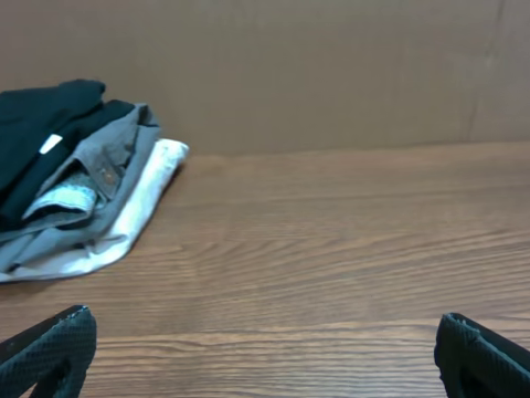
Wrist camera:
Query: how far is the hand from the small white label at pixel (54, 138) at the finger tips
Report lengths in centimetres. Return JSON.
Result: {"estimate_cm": 36}
